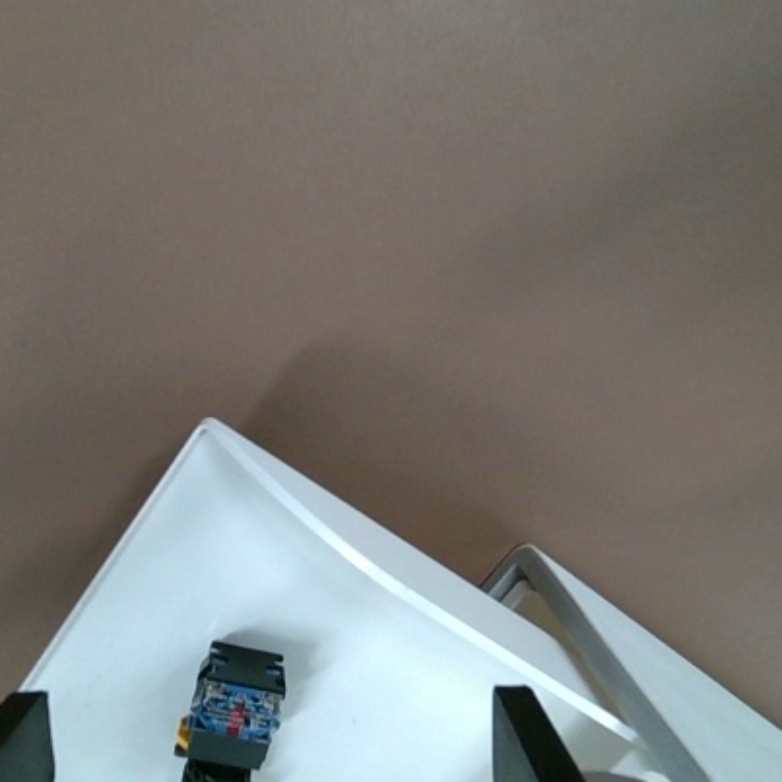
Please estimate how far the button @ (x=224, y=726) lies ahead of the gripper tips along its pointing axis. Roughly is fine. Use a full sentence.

Along where the gripper points, the separation between its tips and the button @ (x=224, y=726) is 13 centimetres.

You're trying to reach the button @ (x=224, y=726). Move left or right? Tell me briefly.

Measured against the claw, the button @ (x=224, y=726) lies left.

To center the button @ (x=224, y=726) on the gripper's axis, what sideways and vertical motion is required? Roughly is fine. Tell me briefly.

Shift 3 centimetres left and 8 centimetres down.

